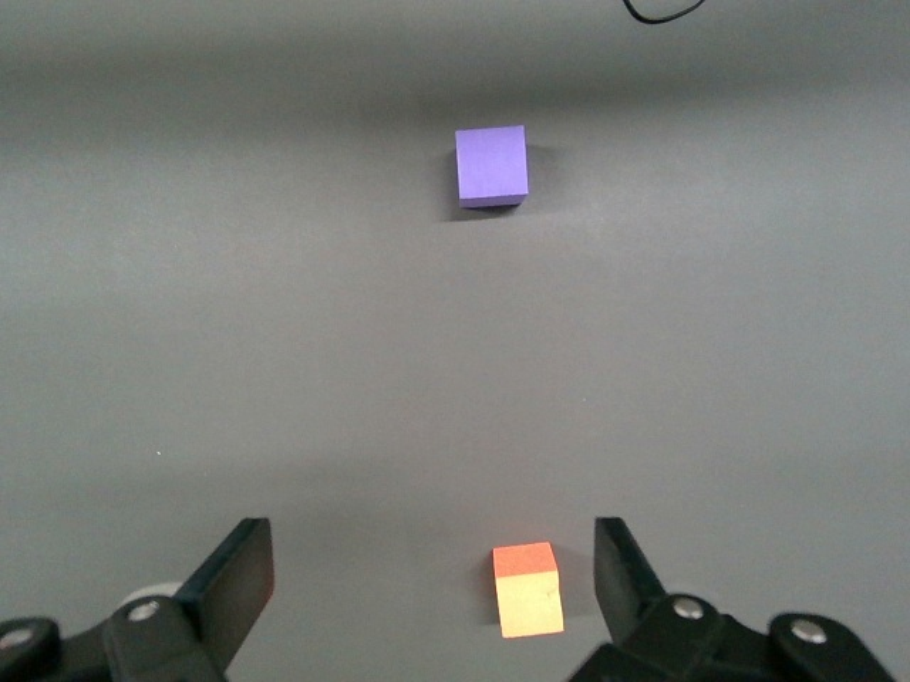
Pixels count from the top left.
<question>Teleop here, how wide is the orange block located at [526, 588] so I can set the jaws?
[1] 6.3 cm
[2] 3.6 cm</question>
<answer>1</answer>
<question>How much distance separates the camera from the purple block located at [492, 165]?
[1] 25.2 cm
[2] 48.6 cm
[3] 181.1 cm
[4] 93.8 cm</question>
<answer>2</answer>
